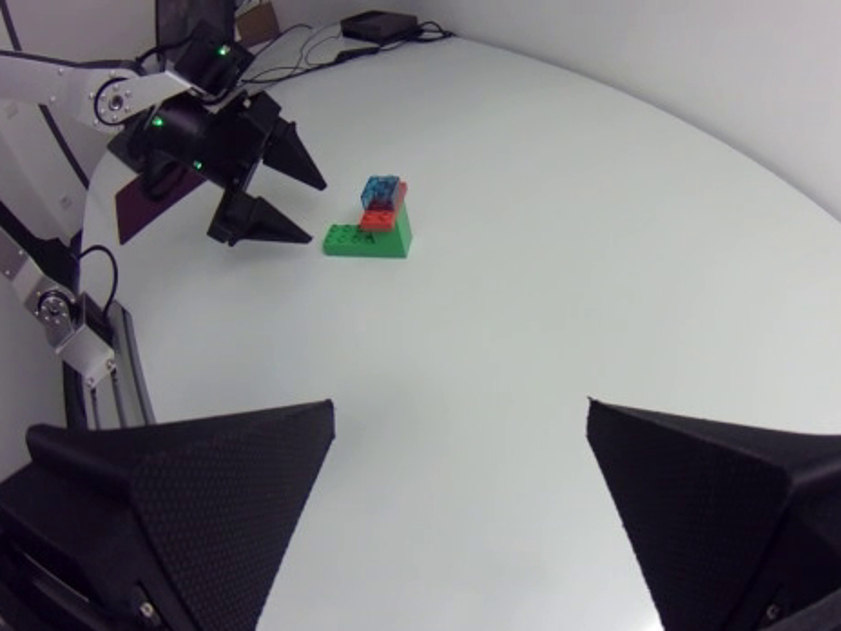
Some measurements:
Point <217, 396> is 0 cm above the table.
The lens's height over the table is 32 cm.
